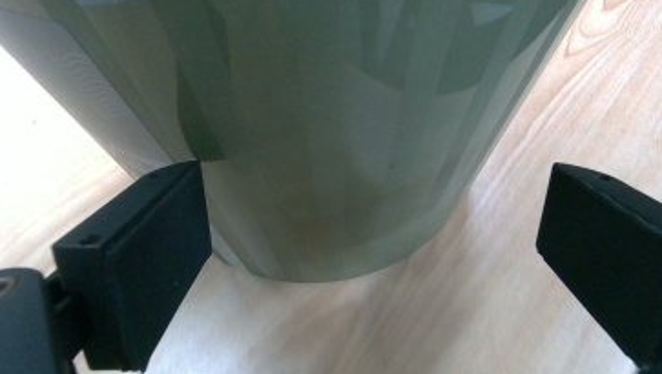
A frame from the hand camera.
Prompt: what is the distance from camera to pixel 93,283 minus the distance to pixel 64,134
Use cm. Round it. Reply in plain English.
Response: I'd say -17 centimeters.

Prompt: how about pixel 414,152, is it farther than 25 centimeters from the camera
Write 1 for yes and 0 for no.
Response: 0

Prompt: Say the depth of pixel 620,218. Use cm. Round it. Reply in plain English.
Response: It's about 7 centimeters away.

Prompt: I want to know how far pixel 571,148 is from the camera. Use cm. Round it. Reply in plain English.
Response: About 21 centimeters.

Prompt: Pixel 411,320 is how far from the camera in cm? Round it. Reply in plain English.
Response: Its depth is about 16 centimeters.

